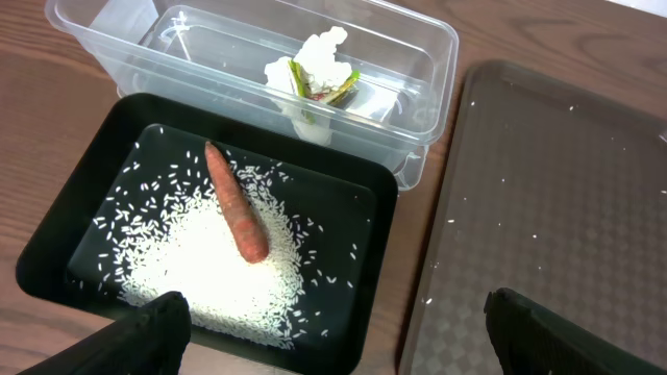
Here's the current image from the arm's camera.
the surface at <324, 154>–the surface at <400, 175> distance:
88 millimetres
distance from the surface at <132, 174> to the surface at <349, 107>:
234 millimetres
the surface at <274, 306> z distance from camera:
303 millimetres
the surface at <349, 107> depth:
384 millimetres
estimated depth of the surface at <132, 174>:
330 millimetres
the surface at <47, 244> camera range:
275 millimetres
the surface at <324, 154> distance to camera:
331 millimetres
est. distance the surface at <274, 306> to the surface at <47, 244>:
194 millimetres
